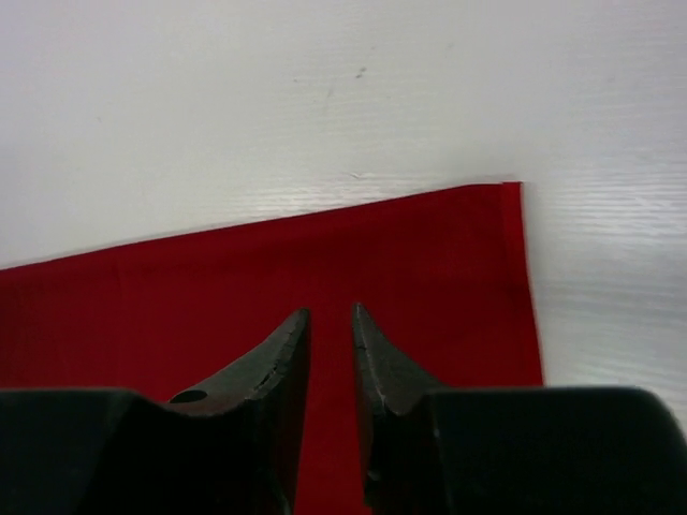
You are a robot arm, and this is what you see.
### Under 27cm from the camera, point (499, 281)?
yes

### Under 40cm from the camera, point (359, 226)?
yes

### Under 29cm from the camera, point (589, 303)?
yes

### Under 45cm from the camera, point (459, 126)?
yes

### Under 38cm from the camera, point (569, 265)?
yes

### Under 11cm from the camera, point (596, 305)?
no

